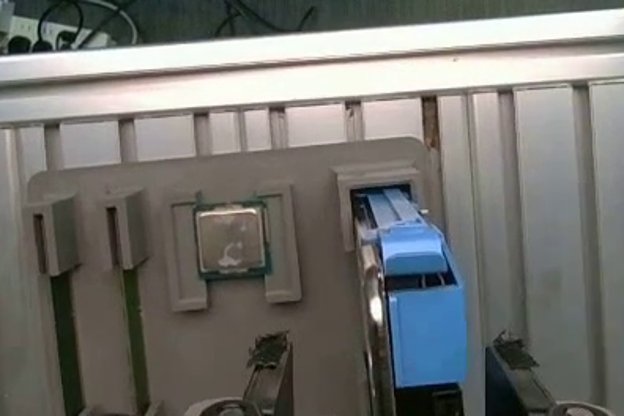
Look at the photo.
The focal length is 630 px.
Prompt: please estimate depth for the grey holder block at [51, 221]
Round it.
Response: 30 centimetres

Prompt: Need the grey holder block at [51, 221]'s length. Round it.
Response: 4 centimetres

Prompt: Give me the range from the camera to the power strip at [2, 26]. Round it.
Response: 113 centimetres

